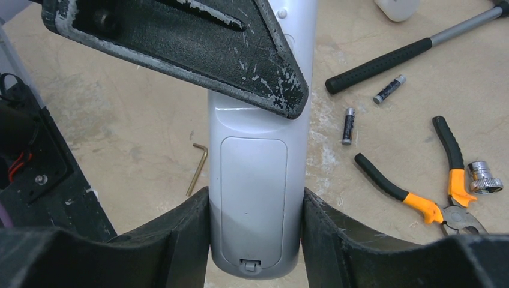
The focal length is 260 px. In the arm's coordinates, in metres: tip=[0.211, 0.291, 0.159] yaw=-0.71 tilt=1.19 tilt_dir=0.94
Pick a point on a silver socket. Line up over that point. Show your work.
Silver socket: at (487, 184)
Going straight down, the gripper lands at: (256, 193)
Gap right in the picture ≈ 0.188 m
Gap up in the picture ≈ 0.023 m
Picture right, in the arm's axes = (cos(yaw), sin(yaw)) = (cos(-0.71), sin(-0.71)) = (0.758, -0.652)
Picture up, in the arm's axes = (-sin(yaw), cos(yaw)) = (0.652, 0.758)
Move = gap right × picture right + gap up × picture up = 0.188 × (0.758, -0.652) + 0.023 × (0.652, 0.758) = (0.158, -0.105) m
Target = tip + move = (0.211, 0.291) + (0.158, -0.105) = (0.369, 0.186) m
Distance to move = √(0.158² + (-0.105)²) = 0.190 m
Lined up before moving (within 0.02 m)? 0.190 ≥ 0.02, so no
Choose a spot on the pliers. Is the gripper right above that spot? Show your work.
Pliers: at (451, 216)
Going straight down, the gripper lands at: (256, 193)
Gap right in the picture ≈ 0.158 m
Gap up in the picture ≈ -0.003 m
Picture right, in the arm's axes = (cos(yaw), sin(yaw)) = (cos(-0.71), sin(-0.71)) = (0.758, -0.652)
Picture up, in the arm's axes = (-sin(yaw), cos(yaw)) = (0.652, 0.758)
Move = gap right × picture right + gap up × picture up = 0.158 × (0.758, -0.652) + (-0.003) × (0.652, 0.758) = (0.118, -0.105) m
Target = tip + move = (0.211, 0.291) + (0.118, -0.105) = (0.329, 0.186) m
Distance to move = √(0.118² + (-0.105)²) = 0.158 m
Lined up (within 0.02 m)? 0.158 ≥ 0.02, so no
